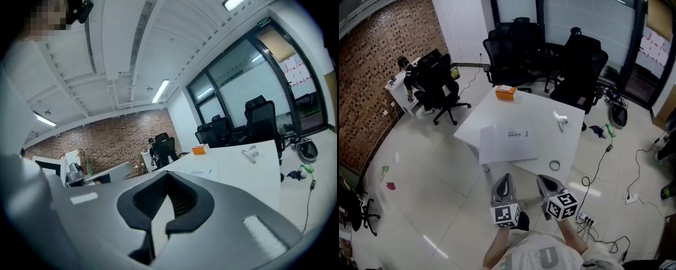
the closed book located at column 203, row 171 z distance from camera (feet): 1.4
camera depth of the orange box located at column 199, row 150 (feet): 2.4
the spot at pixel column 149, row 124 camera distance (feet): 10.7
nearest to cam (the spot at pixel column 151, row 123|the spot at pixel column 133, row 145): spot at pixel column 133, row 145
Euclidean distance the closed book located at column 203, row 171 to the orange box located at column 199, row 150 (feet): 1.1
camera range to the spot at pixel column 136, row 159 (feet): 8.9
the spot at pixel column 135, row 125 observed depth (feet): 9.8
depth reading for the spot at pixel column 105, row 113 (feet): 8.1
